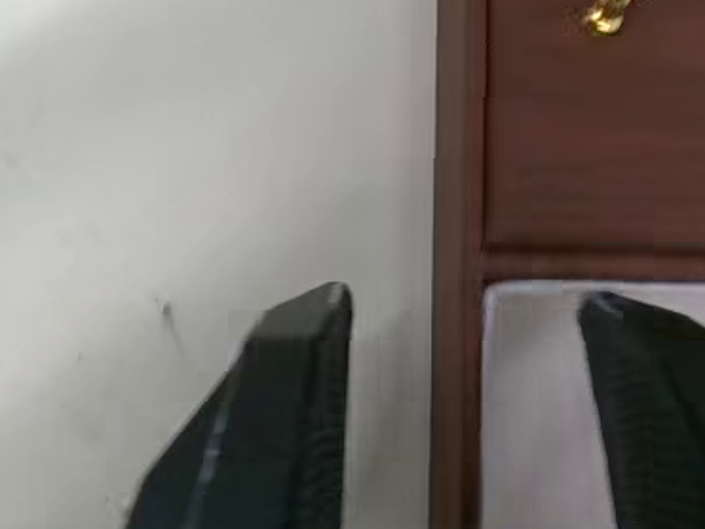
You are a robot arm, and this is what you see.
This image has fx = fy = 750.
excess range of the surface at column 173, row 134 relative to the surface at column 295, row 309 (centimetres) ... 3.6
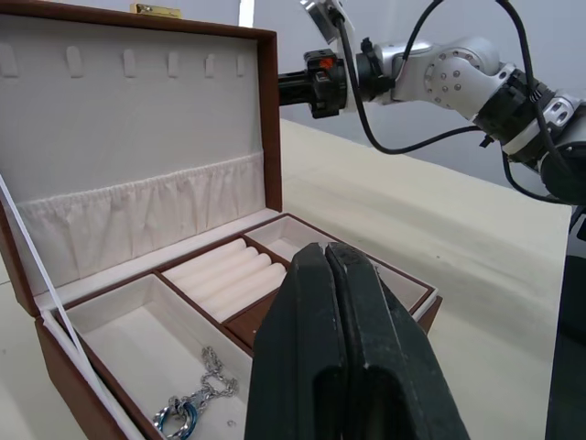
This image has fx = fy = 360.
excess range of the surface at column 530, row 339 relative to the surface at column 33, row 291 (centimetres) ... 9.9
